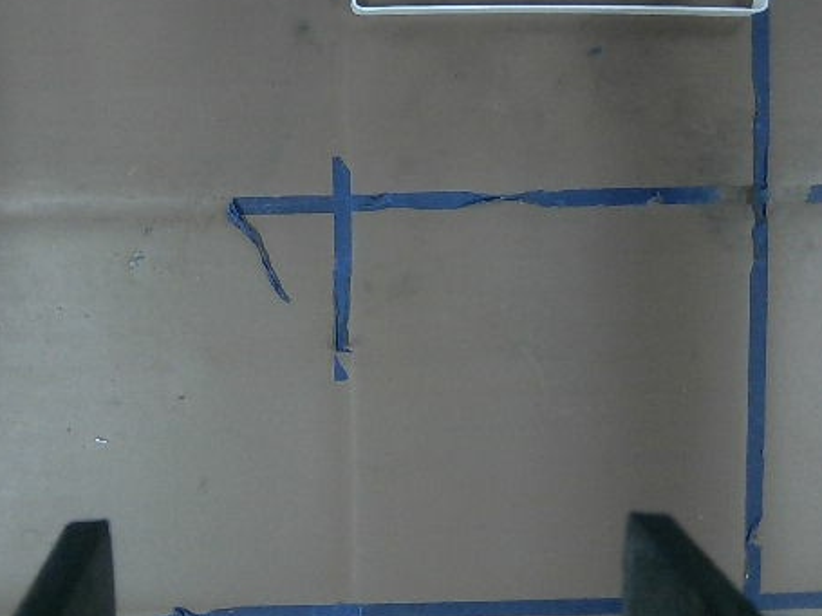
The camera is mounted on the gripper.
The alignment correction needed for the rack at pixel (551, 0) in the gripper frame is 12.6 centimetres right and 15.2 centimetres up.
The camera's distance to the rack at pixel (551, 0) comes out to 46.9 centimetres.
